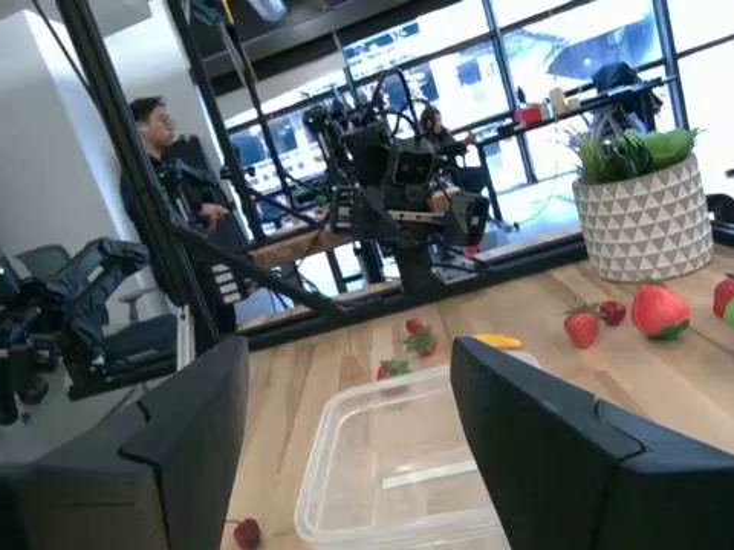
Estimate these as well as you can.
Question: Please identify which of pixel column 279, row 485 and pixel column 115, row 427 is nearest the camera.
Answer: pixel column 115, row 427

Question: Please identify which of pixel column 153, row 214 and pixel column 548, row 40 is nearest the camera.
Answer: pixel column 153, row 214

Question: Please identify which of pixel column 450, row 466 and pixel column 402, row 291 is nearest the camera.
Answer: pixel column 450, row 466

